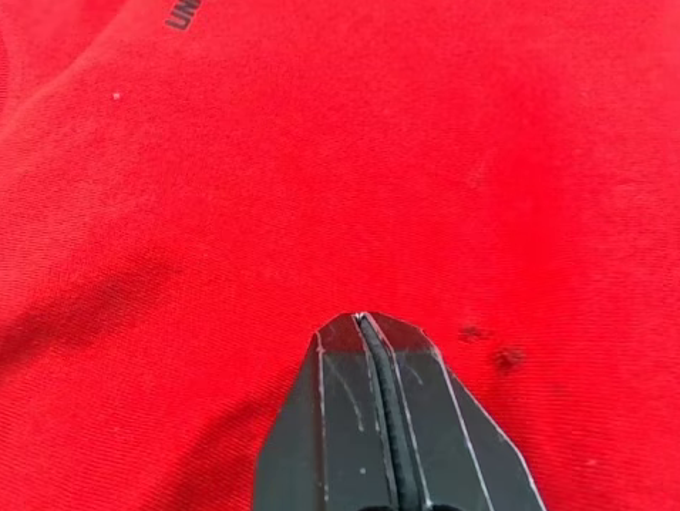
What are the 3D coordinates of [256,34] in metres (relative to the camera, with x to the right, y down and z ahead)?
(-0.021, -0.054, 0.138)

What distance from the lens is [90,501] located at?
86 millimetres

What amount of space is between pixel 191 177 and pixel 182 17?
2.04 inches

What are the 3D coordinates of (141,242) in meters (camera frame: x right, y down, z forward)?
(-0.039, -0.003, 0.107)

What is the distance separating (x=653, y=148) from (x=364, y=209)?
0.184 feet

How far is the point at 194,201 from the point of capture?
0.375ft

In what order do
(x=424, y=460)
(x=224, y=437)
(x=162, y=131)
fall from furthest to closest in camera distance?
1. (x=162, y=131)
2. (x=224, y=437)
3. (x=424, y=460)

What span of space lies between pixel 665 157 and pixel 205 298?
91 millimetres

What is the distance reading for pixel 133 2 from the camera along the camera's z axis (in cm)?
14.9

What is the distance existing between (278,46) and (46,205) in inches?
2.57

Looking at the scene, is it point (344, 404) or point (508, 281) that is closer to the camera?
point (344, 404)

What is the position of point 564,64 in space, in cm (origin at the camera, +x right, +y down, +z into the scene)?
(4.7, -4.0, 12.4)

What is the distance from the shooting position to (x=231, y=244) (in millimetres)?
110

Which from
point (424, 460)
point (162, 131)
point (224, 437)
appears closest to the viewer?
point (424, 460)

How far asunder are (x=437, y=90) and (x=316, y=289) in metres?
0.05

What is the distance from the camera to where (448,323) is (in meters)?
0.10

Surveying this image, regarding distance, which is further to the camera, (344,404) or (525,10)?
(525,10)

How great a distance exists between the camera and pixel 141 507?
8.4 cm

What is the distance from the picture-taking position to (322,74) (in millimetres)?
131

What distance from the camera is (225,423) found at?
9.1cm

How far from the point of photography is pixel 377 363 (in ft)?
0.24

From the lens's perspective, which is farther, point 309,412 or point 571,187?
point 571,187

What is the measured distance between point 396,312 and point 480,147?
0.04m
